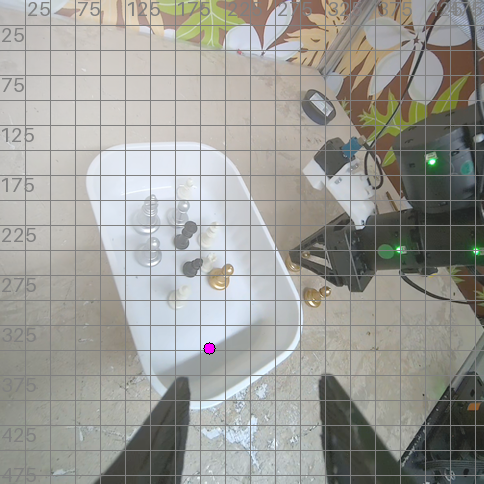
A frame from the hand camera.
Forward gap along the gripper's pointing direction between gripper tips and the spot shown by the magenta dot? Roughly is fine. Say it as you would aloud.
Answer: fifteen centimetres
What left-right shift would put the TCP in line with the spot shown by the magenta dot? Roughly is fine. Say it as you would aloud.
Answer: left five centimetres
